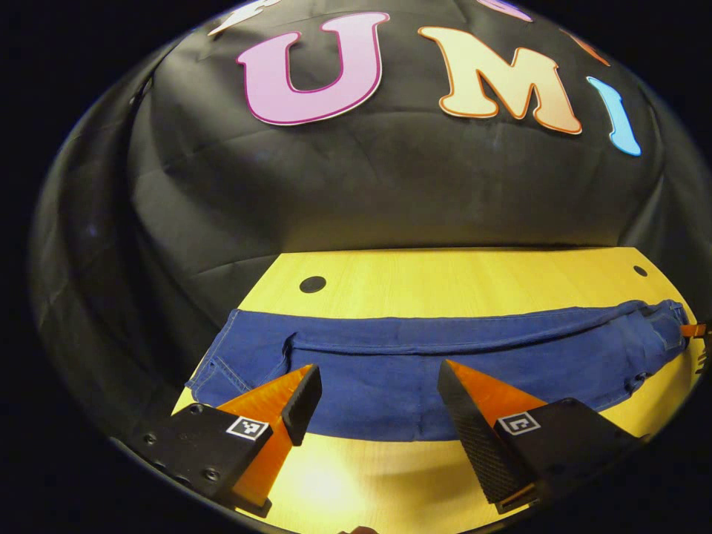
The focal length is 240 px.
**Question:** Which is farther from the spot the photo was taken from, the spot at column 246, row 389 or the spot at column 186, row 210?
**Answer:** The spot at column 186, row 210

**Question:** Which is farther from the spot the photo was taken from, the spot at column 185, row 279 or the spot at column 500, row 297?
**Answer:** The spot at column 185, row 279

**Question:** Which is farther from the spot the photo was taken from, the spot at column 340, row 279 or the spot at column 414, row 291?
**Answer:** The spot at column 340, row 279

**Question:** distance from camera to the spot at column 564, row 270?
**Answer:** Approximately 34.5 cm

